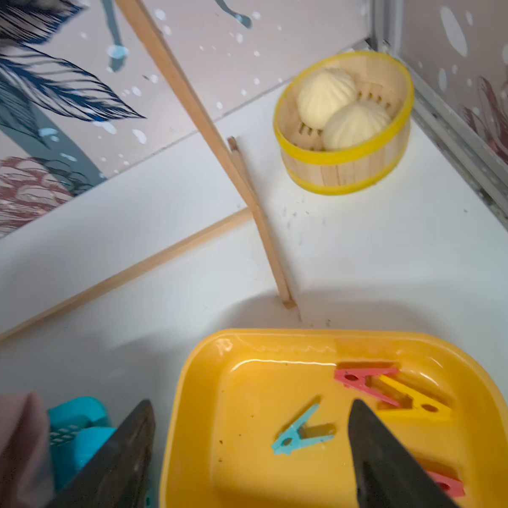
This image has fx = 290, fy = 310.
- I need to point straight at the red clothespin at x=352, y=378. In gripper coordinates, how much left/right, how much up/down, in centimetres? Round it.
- right: 10 centimetres, down: 13 centimetres
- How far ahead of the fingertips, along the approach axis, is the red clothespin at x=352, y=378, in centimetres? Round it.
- approximately 13 centimetres
